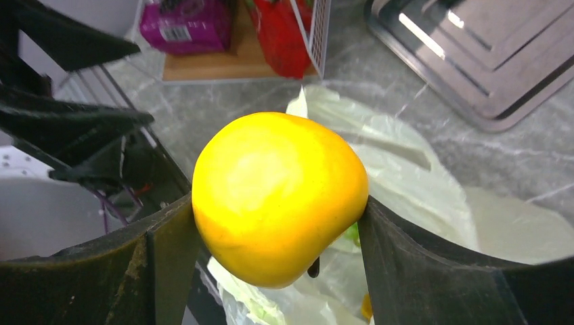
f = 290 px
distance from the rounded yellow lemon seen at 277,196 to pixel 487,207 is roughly 0.36 metres
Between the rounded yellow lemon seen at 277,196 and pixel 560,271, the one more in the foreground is pixel 560,271.
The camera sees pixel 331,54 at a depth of 0.45 metres.
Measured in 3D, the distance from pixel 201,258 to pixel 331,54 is 0.38 metres.
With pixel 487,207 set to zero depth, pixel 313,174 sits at -0.26 metres.
